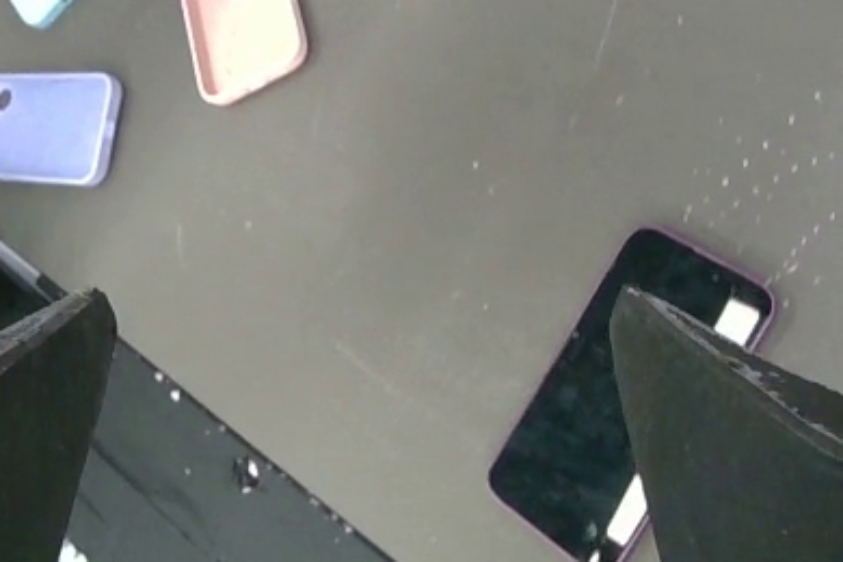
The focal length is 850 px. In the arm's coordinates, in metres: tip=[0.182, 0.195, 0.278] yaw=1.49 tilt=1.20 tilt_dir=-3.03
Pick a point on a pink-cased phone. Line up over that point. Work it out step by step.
Pink-cased phone: at (241, 7)
Where the gripper would land: (632, 388)
Offset right in the picture ~ -0.221 m
Offset up in the picture ~ 0.238 m
Picture right, in the arm's axes = (cos(yaw), sin(yaw)) = (cos(1.49), sin(1.49)) = (0.081, 0.997)
Picture up, in the arm's axes = (-sin(yaw), cos(yaw)) = (-0.997, 0.081)
Move = offset right * picture right + offset up * picture up = -0.221 * (0.081, 0.997) + 0.238 * (-0.997, 0.081) = (-0.255, -0.201) m
New position = tip + move = (0.182, 0.195) + (-0.255, -0.201) = (-0.073, -0.006) m
Length of the move = sqrt((-0.255)**2 + (-0.201)**2) = 0.325 m
Lined up to begin with (within 0.02 m)? 0.325 >= 0.02, so no
